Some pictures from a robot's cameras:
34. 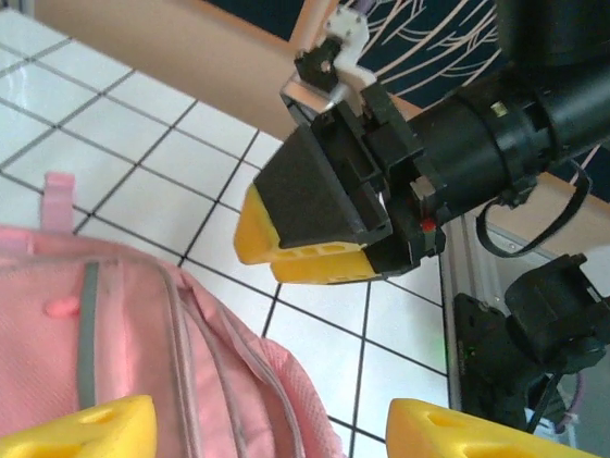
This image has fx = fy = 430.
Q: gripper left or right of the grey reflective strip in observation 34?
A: right
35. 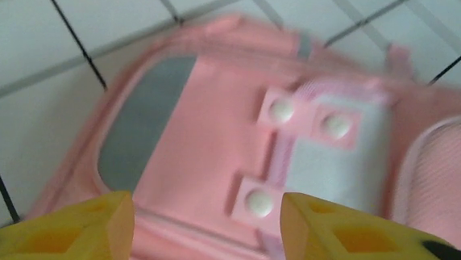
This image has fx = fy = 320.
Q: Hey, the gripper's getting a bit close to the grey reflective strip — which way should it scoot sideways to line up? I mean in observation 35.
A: left
